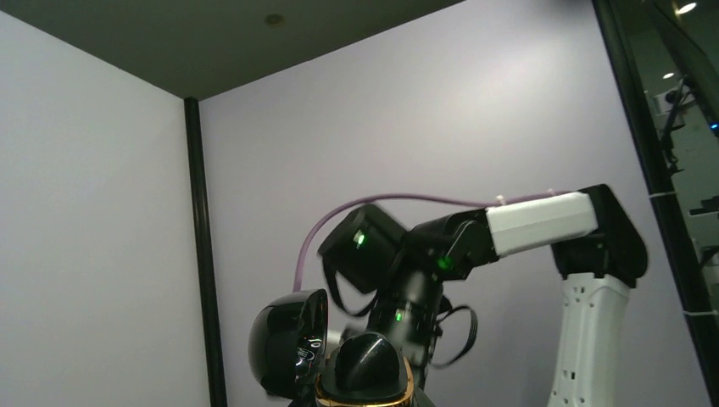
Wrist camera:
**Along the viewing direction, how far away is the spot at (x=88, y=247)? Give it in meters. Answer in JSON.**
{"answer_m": 0.707}

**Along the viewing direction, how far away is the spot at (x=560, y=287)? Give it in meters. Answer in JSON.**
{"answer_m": 0.704}

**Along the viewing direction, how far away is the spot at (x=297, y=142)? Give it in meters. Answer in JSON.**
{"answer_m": 0.931}

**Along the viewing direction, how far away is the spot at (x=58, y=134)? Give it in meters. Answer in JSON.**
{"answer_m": 0.692}

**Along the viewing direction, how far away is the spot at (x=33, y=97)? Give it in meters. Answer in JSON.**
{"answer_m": 0.663}

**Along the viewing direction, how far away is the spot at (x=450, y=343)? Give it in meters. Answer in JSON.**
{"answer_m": 0.763}

